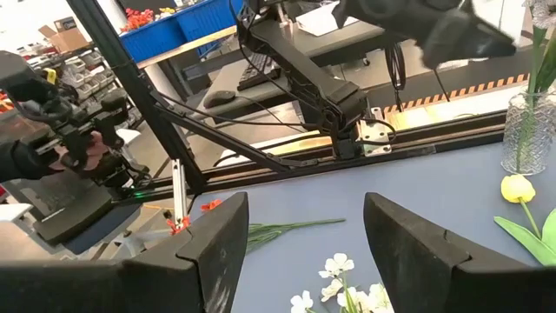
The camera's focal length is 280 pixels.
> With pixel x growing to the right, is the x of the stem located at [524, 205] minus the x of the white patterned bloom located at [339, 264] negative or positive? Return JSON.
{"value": "positive"}
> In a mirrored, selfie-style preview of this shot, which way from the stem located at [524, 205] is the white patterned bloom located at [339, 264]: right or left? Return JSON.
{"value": "right"}
